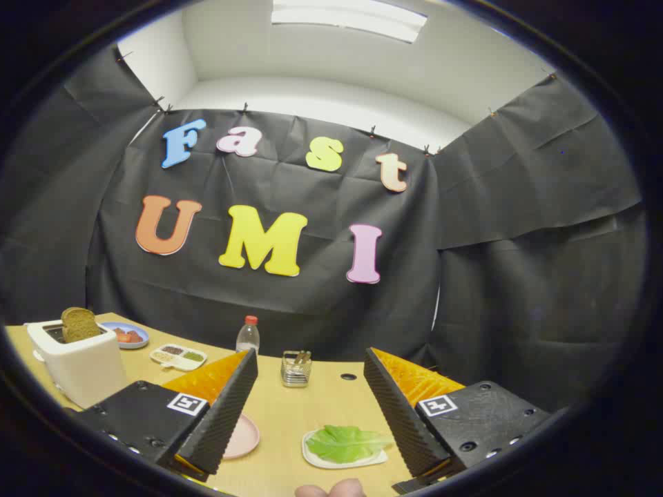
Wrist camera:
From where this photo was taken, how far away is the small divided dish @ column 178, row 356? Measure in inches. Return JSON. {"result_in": 19.2}
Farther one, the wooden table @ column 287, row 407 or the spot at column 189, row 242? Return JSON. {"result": "spot at column 189, row 242"}
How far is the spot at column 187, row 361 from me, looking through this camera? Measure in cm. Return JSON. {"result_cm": 47.8}
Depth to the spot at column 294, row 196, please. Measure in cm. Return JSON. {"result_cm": 102.2}
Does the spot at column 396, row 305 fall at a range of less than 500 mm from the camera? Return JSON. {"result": false}
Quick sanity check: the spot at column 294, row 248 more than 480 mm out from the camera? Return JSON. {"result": true}
